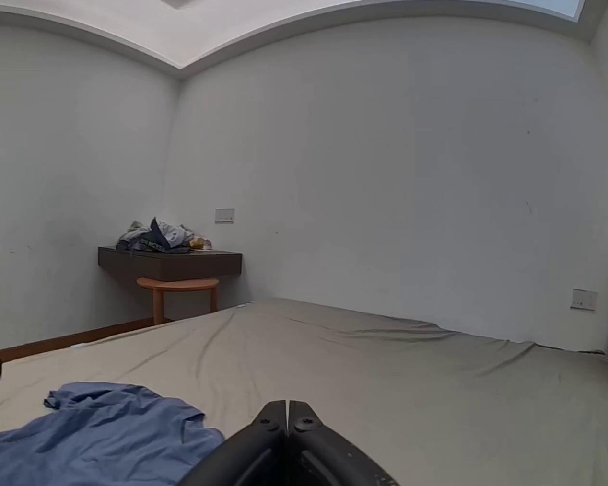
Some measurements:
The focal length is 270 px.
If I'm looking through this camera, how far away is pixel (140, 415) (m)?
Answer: 0.39 m or so.
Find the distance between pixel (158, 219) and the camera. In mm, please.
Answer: Its depth is about 2139 mm.
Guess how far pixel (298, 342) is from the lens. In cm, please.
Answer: 90 cm, roughly.
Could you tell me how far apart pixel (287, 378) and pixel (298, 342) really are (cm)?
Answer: approx 27 cm
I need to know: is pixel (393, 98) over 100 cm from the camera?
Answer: yes
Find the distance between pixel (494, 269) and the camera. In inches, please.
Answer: Around 43 in.
